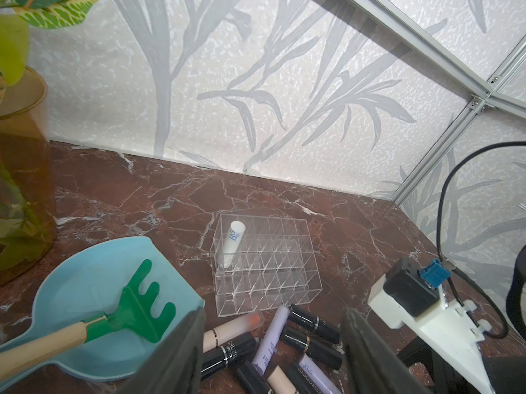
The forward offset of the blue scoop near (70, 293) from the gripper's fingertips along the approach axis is 9.9 cm.
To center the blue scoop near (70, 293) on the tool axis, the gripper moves 20.9 cm left and 10.0 cm down.
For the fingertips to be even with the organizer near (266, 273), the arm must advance 18.5 cm.
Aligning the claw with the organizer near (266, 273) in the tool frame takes 0.7 cm left and 15.8 cm down.
